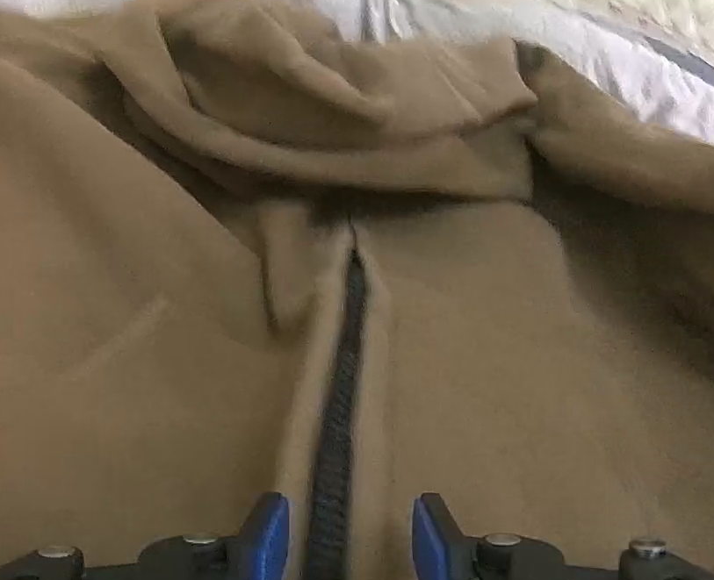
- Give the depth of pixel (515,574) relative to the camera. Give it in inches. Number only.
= 3.5
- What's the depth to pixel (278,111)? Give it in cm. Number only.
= 35.1
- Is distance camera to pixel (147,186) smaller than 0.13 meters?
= no
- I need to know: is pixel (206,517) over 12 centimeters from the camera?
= yes
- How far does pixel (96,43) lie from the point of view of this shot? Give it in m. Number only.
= 0.373
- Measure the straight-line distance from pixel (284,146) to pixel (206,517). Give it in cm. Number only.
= 21.9
